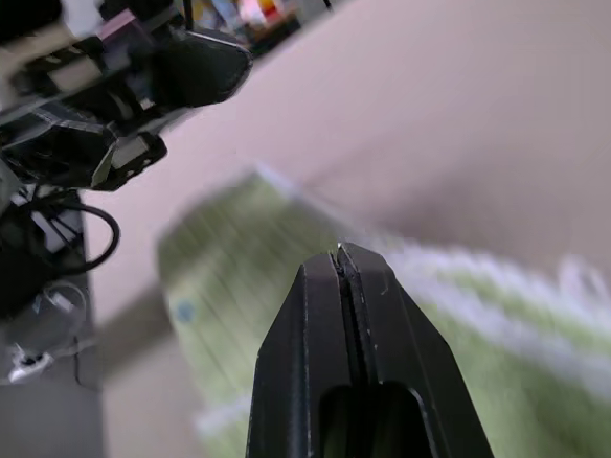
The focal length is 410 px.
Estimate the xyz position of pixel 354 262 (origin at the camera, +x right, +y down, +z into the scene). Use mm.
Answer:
(9, 6, 80)

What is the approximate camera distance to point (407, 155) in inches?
10.38

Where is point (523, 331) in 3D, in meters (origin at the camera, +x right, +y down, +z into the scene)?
(0.074, 0.035, 0.140)

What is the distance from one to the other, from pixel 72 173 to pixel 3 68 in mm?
51

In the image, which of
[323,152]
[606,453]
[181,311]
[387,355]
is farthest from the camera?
[323,152]

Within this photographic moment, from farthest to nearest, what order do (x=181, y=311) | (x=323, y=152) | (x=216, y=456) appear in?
(x=323, y=152), (x=181, y=311), (x=216, y=456)

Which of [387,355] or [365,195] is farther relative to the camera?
[365,195]

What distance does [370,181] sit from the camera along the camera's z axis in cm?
26.0

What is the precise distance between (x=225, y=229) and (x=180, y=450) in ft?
0.41

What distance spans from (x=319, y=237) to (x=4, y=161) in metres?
0.14

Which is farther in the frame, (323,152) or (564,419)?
(323,152)

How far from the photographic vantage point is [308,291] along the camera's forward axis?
0.240ft

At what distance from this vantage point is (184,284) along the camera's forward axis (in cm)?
24.6

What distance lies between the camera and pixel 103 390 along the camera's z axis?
0.23m

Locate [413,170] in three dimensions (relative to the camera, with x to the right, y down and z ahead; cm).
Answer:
(6.4, -3.5, 24.8)

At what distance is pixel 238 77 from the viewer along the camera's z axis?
16.5 cm

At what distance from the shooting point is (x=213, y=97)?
6.96 inches

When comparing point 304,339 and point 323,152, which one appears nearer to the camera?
point 304,339

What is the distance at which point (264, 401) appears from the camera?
0.06m

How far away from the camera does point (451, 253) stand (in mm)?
183

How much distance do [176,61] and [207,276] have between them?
0.382ft

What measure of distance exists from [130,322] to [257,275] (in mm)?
113
